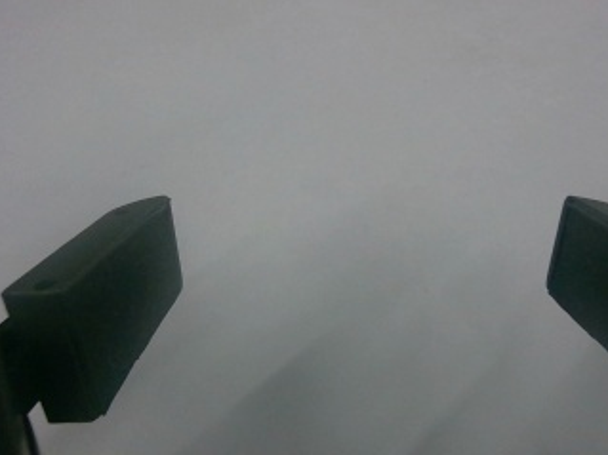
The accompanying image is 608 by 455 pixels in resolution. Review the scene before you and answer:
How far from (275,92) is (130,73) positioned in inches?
3.36

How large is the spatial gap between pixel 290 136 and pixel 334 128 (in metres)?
0.021

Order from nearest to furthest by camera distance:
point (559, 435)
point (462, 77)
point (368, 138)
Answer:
point (559, 435), point (368, 138), point (462, 77)

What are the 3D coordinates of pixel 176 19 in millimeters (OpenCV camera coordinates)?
(-82, -134, 273)

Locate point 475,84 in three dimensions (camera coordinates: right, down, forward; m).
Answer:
(0.088, -0.073, 0.205)

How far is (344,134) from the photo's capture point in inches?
7.42

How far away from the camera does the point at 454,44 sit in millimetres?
230

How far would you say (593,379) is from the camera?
0.113 metres

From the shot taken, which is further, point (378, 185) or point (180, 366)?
point (378, 185)

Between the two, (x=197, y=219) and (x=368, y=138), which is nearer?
(x=197, y=219)

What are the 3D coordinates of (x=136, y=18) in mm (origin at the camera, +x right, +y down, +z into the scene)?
(-110, -138, 280)

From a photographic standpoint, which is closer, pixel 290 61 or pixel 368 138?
pixel 368 138

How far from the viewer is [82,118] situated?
0.212 m

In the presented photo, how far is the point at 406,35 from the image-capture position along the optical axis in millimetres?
239

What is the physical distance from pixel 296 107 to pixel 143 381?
0.138 meters

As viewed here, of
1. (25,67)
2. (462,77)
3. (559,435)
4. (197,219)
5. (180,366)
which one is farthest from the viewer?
(25,67)

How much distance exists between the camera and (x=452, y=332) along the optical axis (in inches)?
4.99

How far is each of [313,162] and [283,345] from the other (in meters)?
0.082

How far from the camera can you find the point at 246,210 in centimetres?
16.5

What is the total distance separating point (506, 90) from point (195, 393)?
0.193 m

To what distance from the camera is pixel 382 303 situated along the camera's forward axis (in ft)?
0.444

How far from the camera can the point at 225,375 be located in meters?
0.126

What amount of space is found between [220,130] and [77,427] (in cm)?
13.0
